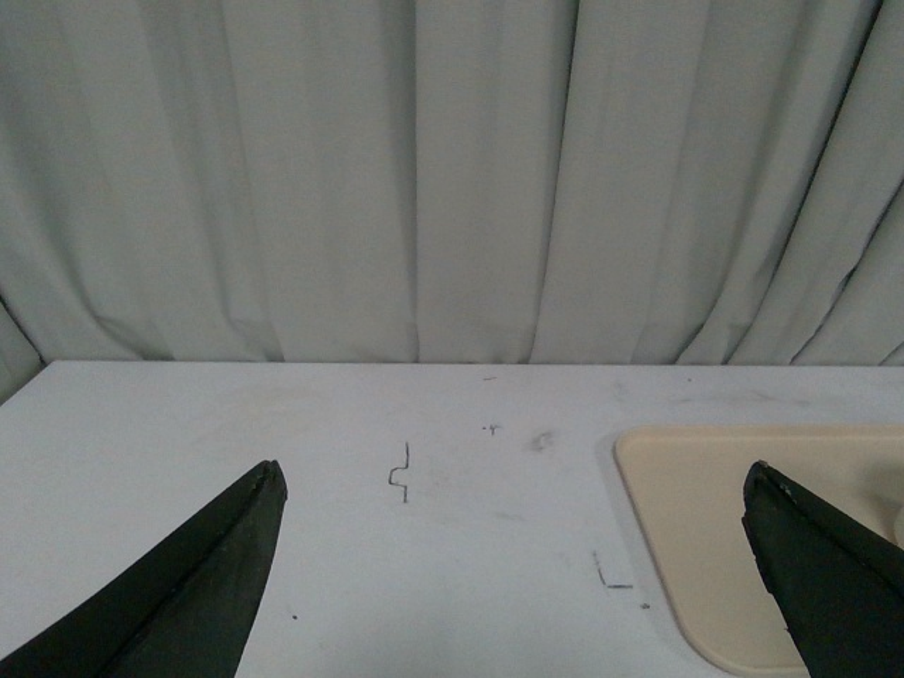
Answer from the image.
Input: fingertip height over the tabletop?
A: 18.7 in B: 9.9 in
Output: B
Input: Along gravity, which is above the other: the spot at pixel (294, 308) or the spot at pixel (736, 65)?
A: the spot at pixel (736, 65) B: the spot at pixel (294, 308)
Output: A
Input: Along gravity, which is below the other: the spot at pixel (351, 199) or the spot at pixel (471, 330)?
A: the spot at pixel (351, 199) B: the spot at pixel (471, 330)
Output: B
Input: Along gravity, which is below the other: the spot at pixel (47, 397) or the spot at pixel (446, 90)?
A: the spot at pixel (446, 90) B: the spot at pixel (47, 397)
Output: B
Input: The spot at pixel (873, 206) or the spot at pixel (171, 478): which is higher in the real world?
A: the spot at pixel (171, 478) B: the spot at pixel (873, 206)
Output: B
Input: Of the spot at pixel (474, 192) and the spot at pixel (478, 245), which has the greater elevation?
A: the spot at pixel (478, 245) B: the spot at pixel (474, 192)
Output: B
